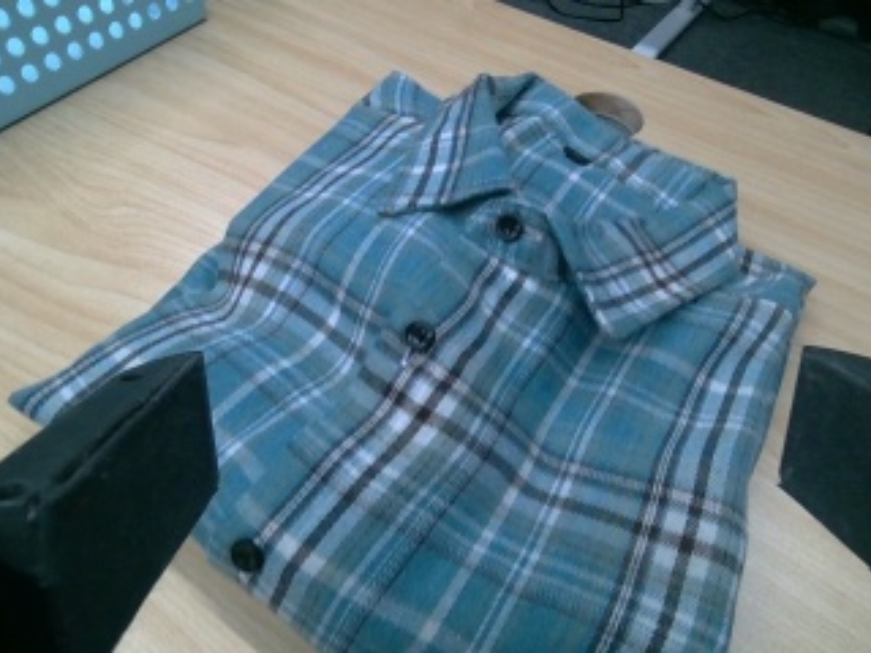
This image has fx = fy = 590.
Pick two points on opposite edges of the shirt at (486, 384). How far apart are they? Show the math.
Actual size ≈ 23.7 cm
Endpoints: (254, 200), (738, 584)
Size in pixels = √((738 − 254)² + (584 − 200)²) = 618 px
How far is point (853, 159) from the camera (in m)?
0.370
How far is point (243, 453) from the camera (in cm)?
19.7
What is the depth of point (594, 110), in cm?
40.0
